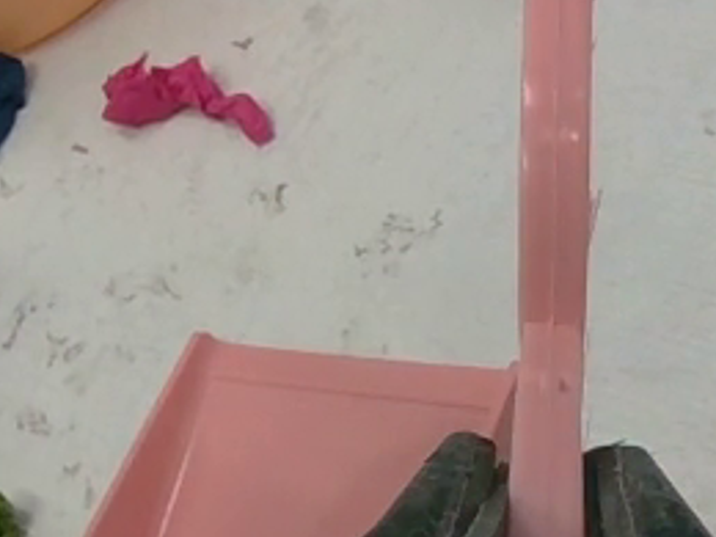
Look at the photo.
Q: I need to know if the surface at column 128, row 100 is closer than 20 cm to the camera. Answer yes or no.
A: no
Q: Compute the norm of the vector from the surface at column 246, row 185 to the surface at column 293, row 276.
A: 5.8 cm
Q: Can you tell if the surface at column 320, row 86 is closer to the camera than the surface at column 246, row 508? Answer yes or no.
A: no
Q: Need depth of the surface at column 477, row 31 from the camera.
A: 50.8 cm
